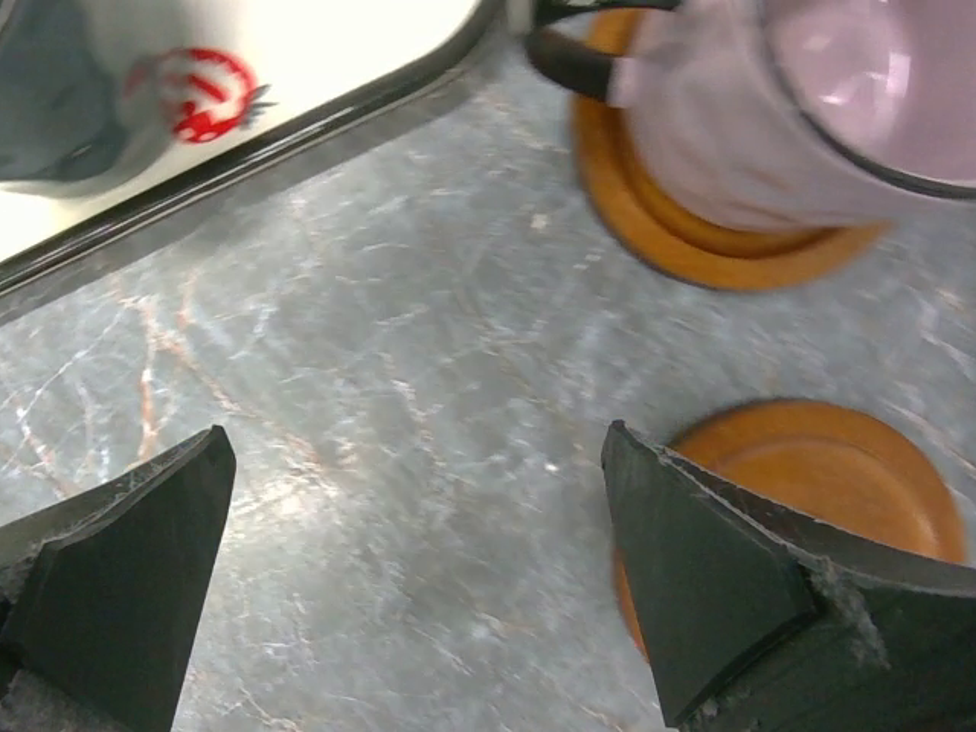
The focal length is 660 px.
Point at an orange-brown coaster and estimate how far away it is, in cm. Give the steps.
Location: (810, 453)
Edges: (716, 415), (958, 514)
Size in the image = √((958 - 716)² + (514 - 415)²) = 261 px
Physical size ≈ 8.3 cm
Distance = focal length · physical size / size in the image = 660 · 8.3 / 261 = 21.0 cm
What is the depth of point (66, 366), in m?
0.218
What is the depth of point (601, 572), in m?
0.222
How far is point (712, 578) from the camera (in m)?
0.095
